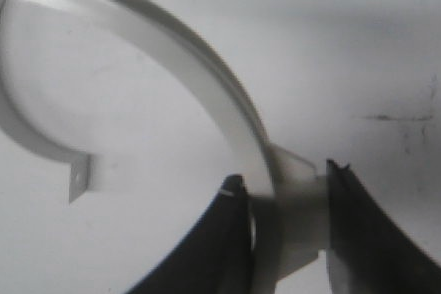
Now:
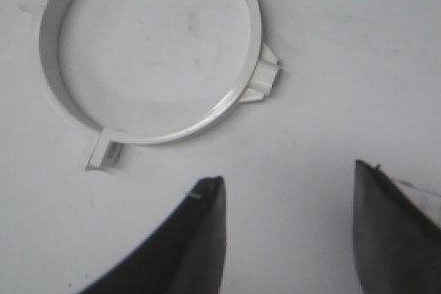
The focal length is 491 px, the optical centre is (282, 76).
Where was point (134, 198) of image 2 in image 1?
[124, 203]
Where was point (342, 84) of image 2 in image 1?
[291, 34]
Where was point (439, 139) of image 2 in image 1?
[405, 62]
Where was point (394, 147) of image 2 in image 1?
[361, 83]
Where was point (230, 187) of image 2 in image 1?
[211, 168]
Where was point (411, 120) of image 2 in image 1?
[371, 51]
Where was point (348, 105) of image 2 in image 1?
[303, 54]
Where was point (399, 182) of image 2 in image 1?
[374, 116]
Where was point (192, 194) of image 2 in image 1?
on the gripper
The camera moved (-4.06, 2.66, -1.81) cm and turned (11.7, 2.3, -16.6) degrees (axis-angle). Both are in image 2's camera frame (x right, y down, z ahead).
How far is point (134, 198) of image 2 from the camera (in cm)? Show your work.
Match in image 1: (124, 203)
Lens distortion: small
With the camera's turn undone = (124, 203) rotated by (-11.7, -2.3, 16.6) degrees = (43, 259)
Parallax in x = 43 - 134 = -91 px
Pixels from centre = 43 - 282 = -239 px
Depth = (focal length * move right - pixels from centre * move ahead) / parallax = (491 * (-4.06) - (-239) * (-1.81)) / (-91) = (-1993.46 - 432.59) / (-91) = -2426.05 / (-91) = 26.7 cm
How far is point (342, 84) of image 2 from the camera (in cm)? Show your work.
Match in image 1: (291, 34)
Lens distortion: small
With the camera's turn undone = (291, 34) rotated by (-11.7, -2.3, 16.6) degrees = (269, 135)
Parallax in x = 269 - 342 = -73 px
Pixels from centre = 269 - 282 = -13 px
Depth = (focal length * move right - pixels from centre * move ahead) / parallax = (491 * (-4.06) - (-13) * (-1.81)) / (-73) = (-1993.46 - 23.53) / (-73) = -2016.99 / (-73) = 27.6 cm
